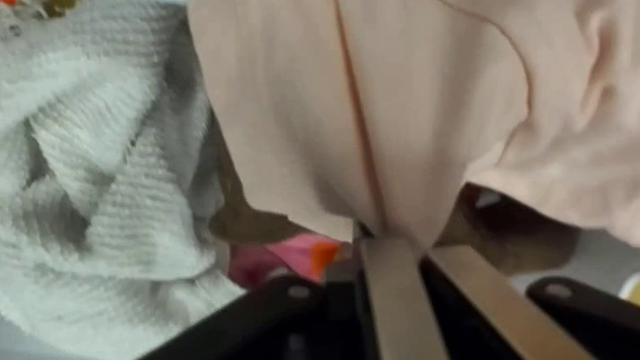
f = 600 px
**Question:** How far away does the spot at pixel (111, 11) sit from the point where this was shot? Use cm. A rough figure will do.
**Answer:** The depth is 22 cm.

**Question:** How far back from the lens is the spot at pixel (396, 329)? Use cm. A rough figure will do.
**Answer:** Estimated at 10 cm.

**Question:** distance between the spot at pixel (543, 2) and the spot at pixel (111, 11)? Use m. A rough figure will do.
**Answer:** Around 0.15 m, point to point.

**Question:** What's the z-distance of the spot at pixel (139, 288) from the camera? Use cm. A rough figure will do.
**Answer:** The camera is 30 cm from the spot at pixel (139, 288).

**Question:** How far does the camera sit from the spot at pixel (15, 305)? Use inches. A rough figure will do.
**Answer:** I'd say 12 in.

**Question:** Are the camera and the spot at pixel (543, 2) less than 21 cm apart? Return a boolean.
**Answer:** True

